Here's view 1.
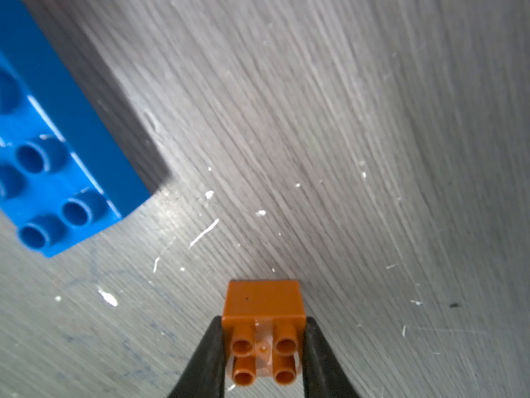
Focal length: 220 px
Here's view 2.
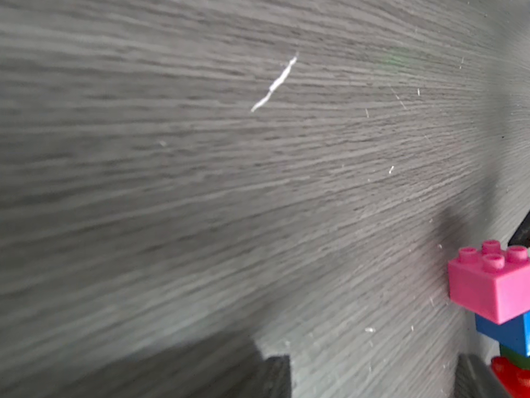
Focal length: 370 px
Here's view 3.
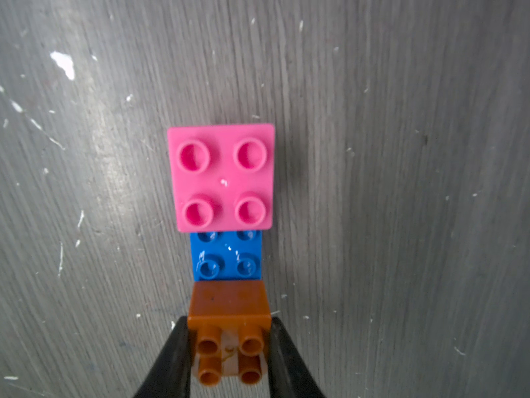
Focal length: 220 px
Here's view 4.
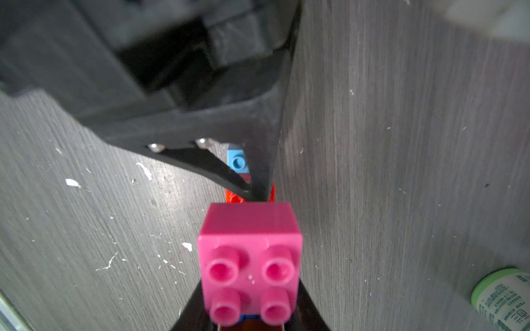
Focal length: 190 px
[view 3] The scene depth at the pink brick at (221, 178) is 0.07 meters.
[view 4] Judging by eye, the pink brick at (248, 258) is 0.06 meters from the camera.
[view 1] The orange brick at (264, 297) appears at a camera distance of 0.09 meters.
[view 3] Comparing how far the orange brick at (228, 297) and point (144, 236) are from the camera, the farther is point (144, 236).
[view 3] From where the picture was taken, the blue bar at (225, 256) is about 0.09 meters away.
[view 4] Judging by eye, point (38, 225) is 0.16 meters from the camera.
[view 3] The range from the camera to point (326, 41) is 0.10 meters.
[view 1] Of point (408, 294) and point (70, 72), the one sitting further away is point (408, 294).
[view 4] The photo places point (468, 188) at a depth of 0.16 meters.
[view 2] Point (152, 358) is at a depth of 0.08 meters.
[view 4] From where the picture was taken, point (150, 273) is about 0.18 meters away.
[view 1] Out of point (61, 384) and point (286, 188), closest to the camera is point (286, 188).
